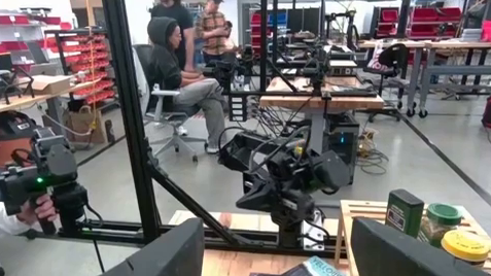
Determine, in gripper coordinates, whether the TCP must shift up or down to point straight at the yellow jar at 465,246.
down

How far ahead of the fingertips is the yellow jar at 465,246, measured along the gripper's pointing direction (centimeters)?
25.2 cm

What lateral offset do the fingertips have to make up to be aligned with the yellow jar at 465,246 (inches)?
10.0 in to the right

